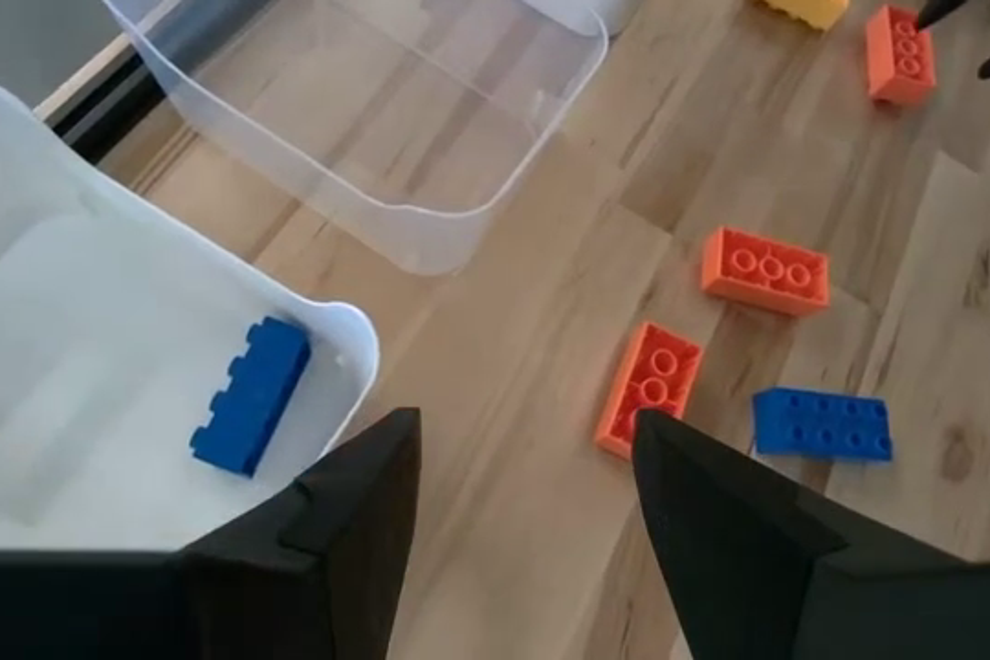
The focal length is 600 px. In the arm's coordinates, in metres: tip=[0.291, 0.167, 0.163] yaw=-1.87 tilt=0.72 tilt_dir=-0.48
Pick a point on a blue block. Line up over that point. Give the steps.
Blue block: pixel (818, 424)
Spot straight below the gripper: (448, 509)
Error right in the picture ≈ 0.182 m
Error up in the picture ≈ 0.040 m
Picture right, in the arm's axes = (cos(yaw), sin(yaw)) = (cos(-1.87), sin(-1.87)) = (-0.295, -0.956)
Picture up, in the arm's axes = (-sin(yaw), cos(yaw)) = (0.956, -0.295)
Move = error right × picture right + error up × picture up = 0.182 × (-0.295, -0.956) + 0.040 × (0.956, -0.295) = (-0.015, -0.186) m
Target = tip + move = (0.291, 0.167) + (-0.015, -0.186) = (0.276, -0.019) m
Length of the move = √((-0.015)² + (-0.186)²) = 0.187 m
Lined up already (within 0.02 m)? 0.187 ≥ 0.02, so no
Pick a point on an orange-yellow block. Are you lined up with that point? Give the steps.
Orange-yellow block: pixel (901, 46)
Spot straight below the gripper: (448, 509)
Error right in the picture ≈ 0.296 m
Error up in the picture ≈ 0.299 m
Picture right, in the arm's axes = (cos(yaw), sin(yaw)) = (cos(-1.87), sin(-1.87)) = (-0.295, -0.956)
Picture up, in the arm's axes = (-sin(yaw), cos(yaw)) = (0.956, -0.295)
Move = error right × picture right + error up × picture up = 0.296 × (-0.295, -0.956) + 0.299 × (0.956, -0.295) = (0.199, -0.371) m
Target = tip + move = (0.291, 0.167) + (0.199, -0.371) = (0.490, -0.204) m
Length of the move = √(0.199² + (-0.371)²) = 0.421 m
Lined up (within 0.02 m)? 0.421 ≥ 0.02, so no
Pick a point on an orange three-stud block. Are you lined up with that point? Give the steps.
Orange three-stud block: pixel (659, 360)
Spot straight below the gripper: (448, 509)
Error right in the picture ≈ 0.103 m
Error up in the picture ≈ 0.072 m
Picture right, in the arm's axes = (cos(yaw), sin(yaw)) = (cos(-1.87), sin(-1.87)) = (-0.295, -0.956)
Picture up, in the arm's axes = (-sin(yaw), cos(yaw)) = (0.956, -0.295)
Move = error right × picture right + error up × picture up = 0.103 × (-0.295, -0.956) + 0.072 × (0.956, -0.295) = (0.038, -0.120) m
Target = tip + move = (0.291, 0.167) + (0.038, -0.120) = (0.329, 0.047) m
Length of the move = √(0.038² + (-0.120)²) = 0.126 m
Lined up (within 0.02 m)? 0.126 ≥ 0.02, so no
